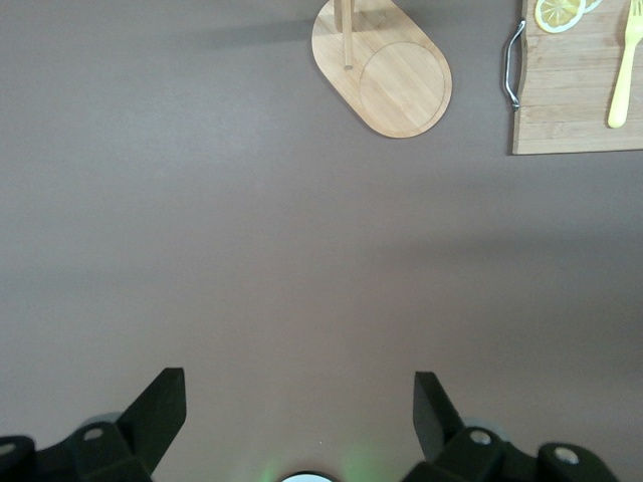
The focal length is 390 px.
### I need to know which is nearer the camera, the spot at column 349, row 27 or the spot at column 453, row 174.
The spot at column 349, row 27

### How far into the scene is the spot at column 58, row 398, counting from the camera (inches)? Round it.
27 inches

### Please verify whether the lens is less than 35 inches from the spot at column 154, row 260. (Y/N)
Y

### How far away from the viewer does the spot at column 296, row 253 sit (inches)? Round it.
24 inches

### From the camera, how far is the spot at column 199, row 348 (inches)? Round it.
26 inches

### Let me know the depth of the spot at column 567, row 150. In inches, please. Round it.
22 inches

